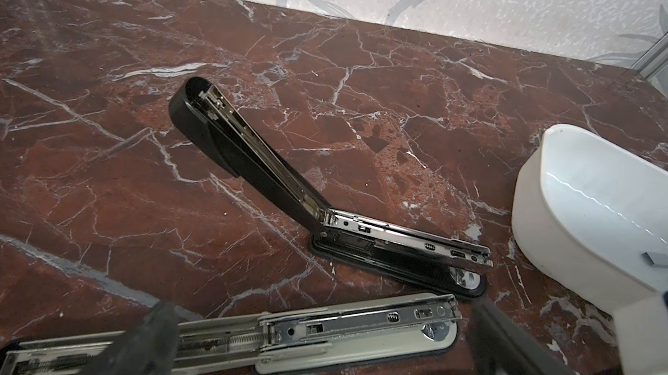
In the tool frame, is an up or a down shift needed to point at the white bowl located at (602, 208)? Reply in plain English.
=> Shift down.
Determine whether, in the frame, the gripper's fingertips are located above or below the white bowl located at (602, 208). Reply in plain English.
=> In the frame, the gripper's fingertips are below the white bowl located at (602, 208).
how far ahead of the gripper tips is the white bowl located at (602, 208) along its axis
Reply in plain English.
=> 22.7 centimeters forward.
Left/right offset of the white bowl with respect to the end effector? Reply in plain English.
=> It's 33.5 centimeters right.
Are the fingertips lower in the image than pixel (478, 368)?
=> No.
